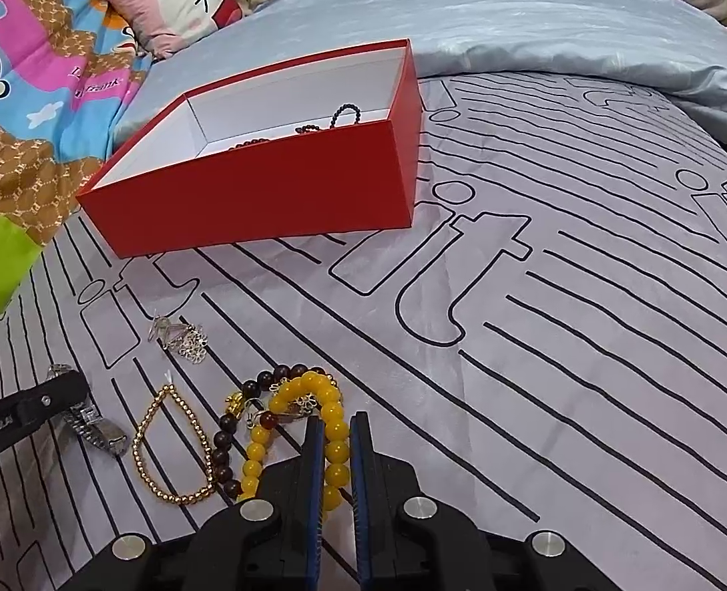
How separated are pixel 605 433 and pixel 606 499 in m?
0.026

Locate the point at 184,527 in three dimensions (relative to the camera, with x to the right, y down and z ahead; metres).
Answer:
(-0.073, 0.095, 0.139)

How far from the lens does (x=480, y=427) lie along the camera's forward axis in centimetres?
14.6

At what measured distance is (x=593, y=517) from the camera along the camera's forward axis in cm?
11.2

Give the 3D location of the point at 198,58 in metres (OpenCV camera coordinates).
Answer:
(-0.289, -0.439, 0.622)

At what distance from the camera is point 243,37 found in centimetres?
65.7

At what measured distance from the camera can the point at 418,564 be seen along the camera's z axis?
6.0 cm

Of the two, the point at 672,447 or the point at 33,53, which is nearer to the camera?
the point at 672,447

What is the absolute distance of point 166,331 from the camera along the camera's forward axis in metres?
0.216

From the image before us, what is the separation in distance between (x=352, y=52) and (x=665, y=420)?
13.47 inches

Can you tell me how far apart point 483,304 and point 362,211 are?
0.085 meters

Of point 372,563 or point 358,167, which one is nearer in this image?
point 372,563

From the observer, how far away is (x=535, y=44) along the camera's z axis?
0.347 metres

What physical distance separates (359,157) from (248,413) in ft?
0.433

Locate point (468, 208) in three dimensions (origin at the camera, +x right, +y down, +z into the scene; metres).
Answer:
(0.061, -0.050, 0.230)

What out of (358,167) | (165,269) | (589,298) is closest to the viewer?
(589,298)

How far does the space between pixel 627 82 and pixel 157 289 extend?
0.488 meters

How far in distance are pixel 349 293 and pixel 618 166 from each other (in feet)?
0.664

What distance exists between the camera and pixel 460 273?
19.9cm

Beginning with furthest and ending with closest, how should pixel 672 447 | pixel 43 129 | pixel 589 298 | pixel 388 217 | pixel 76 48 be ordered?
1. pixel 76 48
2. pixel 43 129
3. pixel 388 217
4. pixel 589 298
5. pixel 672 447

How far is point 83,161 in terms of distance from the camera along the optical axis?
442 mm

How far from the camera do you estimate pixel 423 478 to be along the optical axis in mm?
138

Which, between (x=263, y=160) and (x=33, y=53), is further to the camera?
(x=33, y=53)
